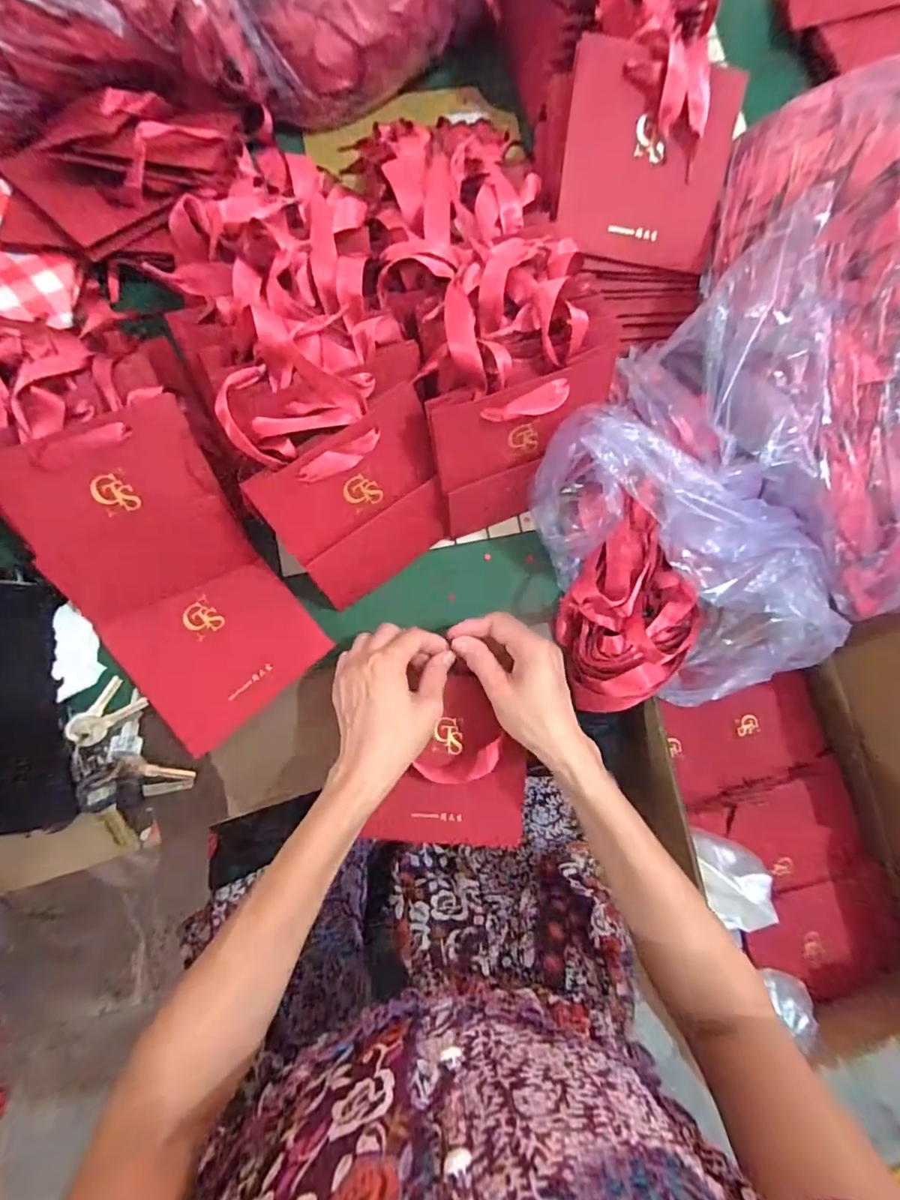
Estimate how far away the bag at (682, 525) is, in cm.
42.1
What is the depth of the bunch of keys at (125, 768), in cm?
42.6
